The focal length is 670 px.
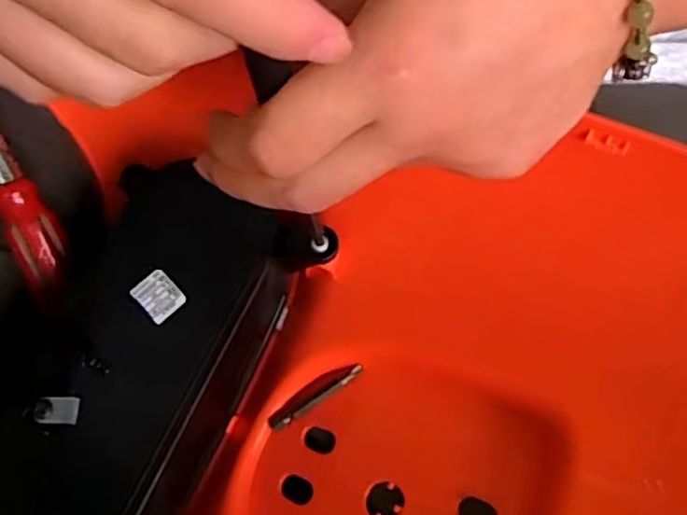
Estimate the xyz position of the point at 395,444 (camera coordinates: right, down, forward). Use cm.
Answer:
(2.2, 7.9, 28.4)

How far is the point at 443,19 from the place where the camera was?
17.3cm

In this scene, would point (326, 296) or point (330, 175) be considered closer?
point (330, 175)

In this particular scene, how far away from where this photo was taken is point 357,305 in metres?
0.296

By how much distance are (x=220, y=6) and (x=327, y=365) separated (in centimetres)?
19.4

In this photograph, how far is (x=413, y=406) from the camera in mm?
283

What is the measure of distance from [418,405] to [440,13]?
0.547ft

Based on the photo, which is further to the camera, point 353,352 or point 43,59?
point 353,352

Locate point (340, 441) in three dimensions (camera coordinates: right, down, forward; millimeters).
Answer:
(-1, 81, 294)

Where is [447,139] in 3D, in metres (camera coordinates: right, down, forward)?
(0.029, -0.033, 0.188)

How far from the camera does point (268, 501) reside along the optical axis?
29.2 cm

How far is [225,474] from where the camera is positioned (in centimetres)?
30.2

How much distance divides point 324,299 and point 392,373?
0.151 ft

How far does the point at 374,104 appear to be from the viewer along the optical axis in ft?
0.588

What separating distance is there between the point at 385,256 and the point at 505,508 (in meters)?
0.109

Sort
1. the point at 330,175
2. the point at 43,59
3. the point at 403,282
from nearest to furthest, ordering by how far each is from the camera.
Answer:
the point at 43,59, the point at 330,175, the point at 403,282

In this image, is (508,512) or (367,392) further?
(367,392)

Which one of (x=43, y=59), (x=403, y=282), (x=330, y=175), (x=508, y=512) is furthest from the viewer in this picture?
(x=403, y=282)

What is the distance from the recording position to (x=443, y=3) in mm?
172

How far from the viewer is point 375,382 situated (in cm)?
29.4

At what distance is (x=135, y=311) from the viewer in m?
0.275

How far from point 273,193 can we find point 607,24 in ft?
0.356

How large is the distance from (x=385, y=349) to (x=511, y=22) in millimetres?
155
